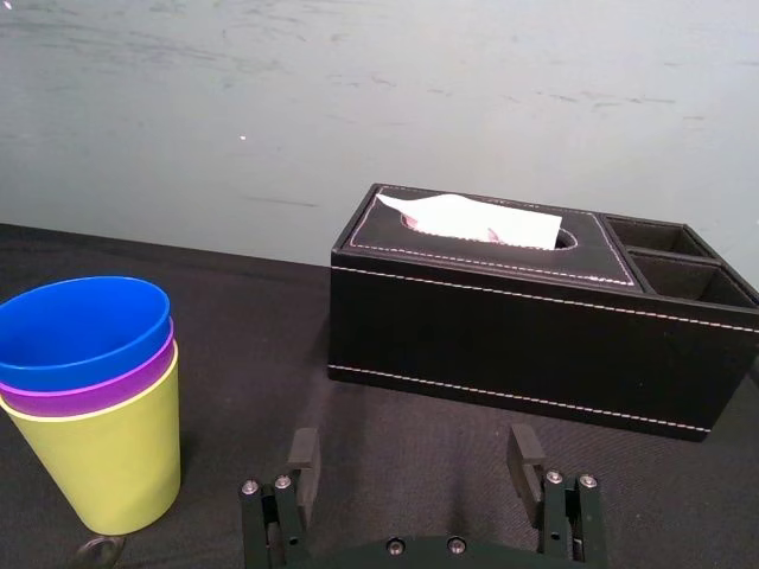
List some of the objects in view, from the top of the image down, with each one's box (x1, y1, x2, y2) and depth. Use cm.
1. black leather tissue box: [329, 185, 759, 440], 25.4 cm
2. white tissue: [377, 194, 562, 250], 30.3 cm
3. blue plastic cup: [0, 276, 171, 391], 19.8 cm
4. purple plastic cup: [0, 320, 174, 417], 16.3 cm
5. yellow plastic cup: [0, 343, 180, 535], 18.4 cm

